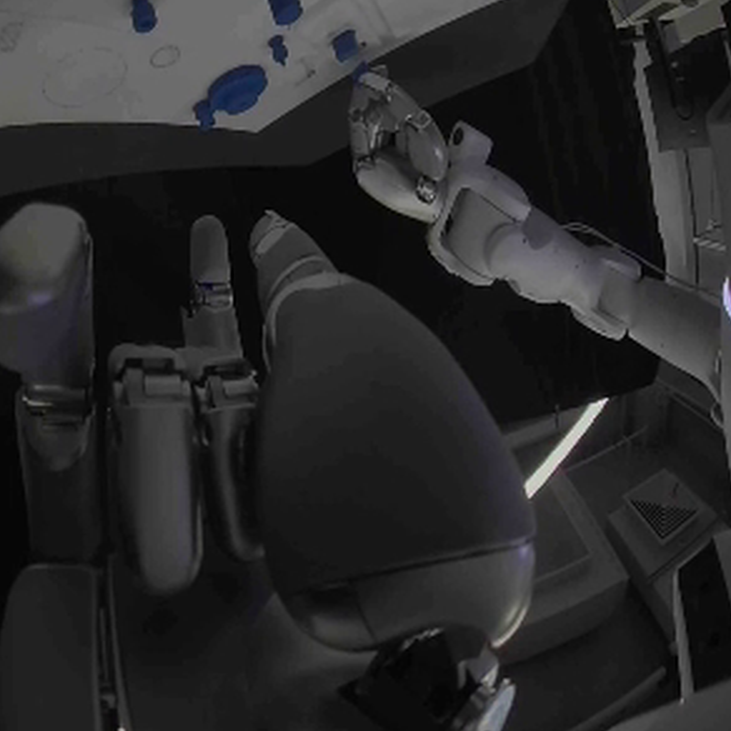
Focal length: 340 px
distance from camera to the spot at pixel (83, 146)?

0.216 meters

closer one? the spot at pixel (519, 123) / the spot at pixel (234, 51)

The spot at pixel (234, 51)

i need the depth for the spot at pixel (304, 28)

0.222 meters

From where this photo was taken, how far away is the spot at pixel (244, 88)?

0.256 meters

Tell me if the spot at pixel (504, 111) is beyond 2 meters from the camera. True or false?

False

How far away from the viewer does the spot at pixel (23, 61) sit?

0.089 meters

